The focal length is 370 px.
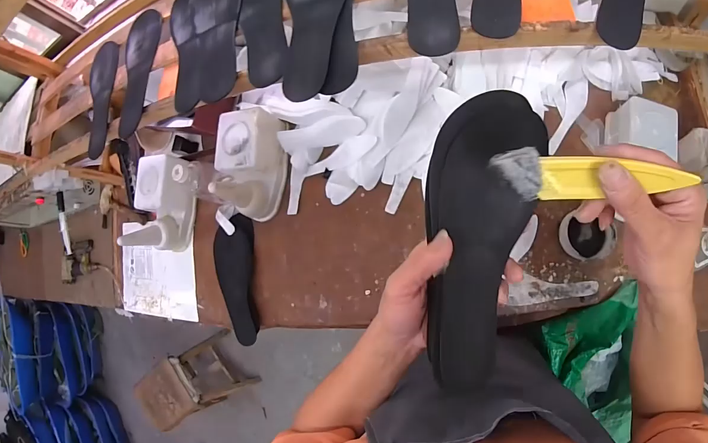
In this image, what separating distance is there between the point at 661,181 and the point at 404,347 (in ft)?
0.832

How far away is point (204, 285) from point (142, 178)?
0.273 m

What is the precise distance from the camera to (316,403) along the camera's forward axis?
1.204ft

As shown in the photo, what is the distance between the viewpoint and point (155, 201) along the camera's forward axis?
69.2 centimetres

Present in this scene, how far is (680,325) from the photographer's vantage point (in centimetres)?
19.5

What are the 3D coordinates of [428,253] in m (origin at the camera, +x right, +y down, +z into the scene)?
(0.054, 0.024, 0.265)

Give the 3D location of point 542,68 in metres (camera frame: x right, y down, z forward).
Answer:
(0.328, -0.278, 0.559)

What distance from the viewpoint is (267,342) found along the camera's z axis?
1.524m

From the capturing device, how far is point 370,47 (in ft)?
1.139

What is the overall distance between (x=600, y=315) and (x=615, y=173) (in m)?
0.534

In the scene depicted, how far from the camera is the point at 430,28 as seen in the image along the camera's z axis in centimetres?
31.8

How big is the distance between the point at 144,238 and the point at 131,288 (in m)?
0.293

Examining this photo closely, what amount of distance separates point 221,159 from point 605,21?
0.636 metres

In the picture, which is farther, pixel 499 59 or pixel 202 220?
pixel 202 220

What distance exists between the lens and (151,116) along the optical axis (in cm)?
43.8

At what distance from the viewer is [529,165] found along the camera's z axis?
0.211 m

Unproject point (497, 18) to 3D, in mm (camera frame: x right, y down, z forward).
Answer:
(130, -198, 298)

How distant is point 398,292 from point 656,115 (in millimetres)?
525

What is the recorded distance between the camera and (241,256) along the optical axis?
718mm
